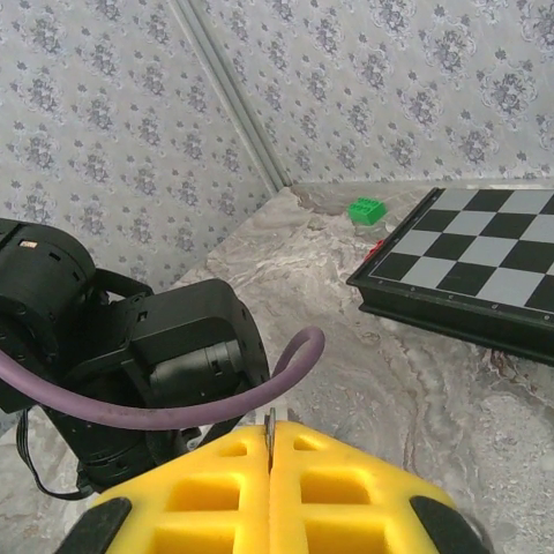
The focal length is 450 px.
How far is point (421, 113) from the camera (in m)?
0.62
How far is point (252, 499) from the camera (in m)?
0.06
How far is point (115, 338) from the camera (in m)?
0.23
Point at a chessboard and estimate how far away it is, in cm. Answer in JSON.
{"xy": [518, 271], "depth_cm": 38.1}
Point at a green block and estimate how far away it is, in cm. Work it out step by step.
Position in the image: (367, 210)
Endpoints: (348, 207), (383, 214)
Apparent size = sqrt((383 - 348)^2 + (214 - 207)^2) = 36 px
True size ≈ 5.2 cm
Distance = focal length * true size / apparent size = 450 * 5.2 / 36 = 65.0 cm
